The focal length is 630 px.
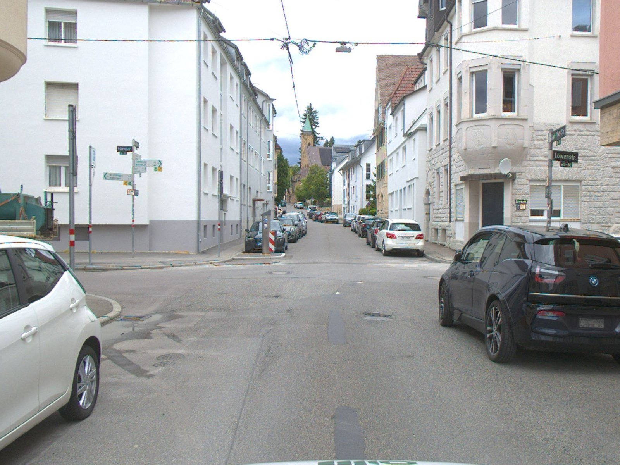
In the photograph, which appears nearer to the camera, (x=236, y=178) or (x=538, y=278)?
(x=538, y=278)

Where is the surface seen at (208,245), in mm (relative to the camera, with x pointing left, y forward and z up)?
(4637, 28930, -561)

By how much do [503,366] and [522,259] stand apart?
121 cm

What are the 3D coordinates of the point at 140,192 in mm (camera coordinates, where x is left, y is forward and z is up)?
(6952, 25891, 1578)

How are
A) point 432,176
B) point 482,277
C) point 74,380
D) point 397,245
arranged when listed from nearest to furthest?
point 74,380
point 482,277
point 397,245
point 432,176

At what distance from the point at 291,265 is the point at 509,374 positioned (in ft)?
49.2

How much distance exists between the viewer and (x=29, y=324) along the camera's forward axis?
13.6 feet

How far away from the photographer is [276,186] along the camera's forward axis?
73233 mm

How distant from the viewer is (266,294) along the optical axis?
13723mm

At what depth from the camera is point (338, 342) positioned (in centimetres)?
820

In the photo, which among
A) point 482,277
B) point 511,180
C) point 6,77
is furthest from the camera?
point 511,180

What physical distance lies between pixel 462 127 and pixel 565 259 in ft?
63.9

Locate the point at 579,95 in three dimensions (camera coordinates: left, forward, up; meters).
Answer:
(-12.57, 28.75, 6.08)

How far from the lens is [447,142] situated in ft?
102

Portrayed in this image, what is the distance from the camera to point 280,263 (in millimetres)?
22017

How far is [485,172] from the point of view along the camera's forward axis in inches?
987

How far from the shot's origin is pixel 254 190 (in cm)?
4891

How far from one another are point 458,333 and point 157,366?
4359 millimetres

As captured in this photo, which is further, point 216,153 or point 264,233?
point 216,153

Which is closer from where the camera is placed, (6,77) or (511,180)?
(6,77)

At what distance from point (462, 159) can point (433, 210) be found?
293 inches

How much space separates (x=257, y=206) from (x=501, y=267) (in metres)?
45.3

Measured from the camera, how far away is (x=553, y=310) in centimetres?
668
